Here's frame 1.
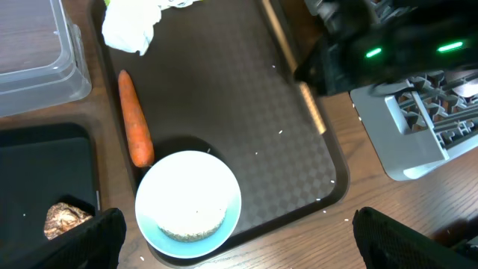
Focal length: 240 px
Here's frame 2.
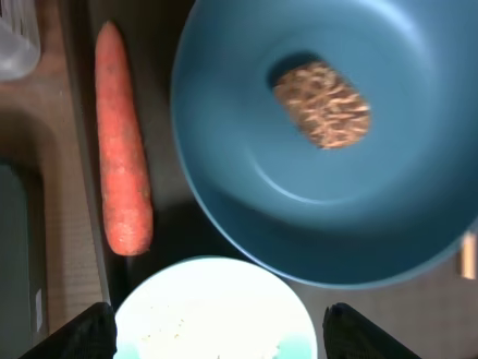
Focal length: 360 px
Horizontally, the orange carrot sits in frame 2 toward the left.
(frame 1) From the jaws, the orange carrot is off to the left as seen in the photo.
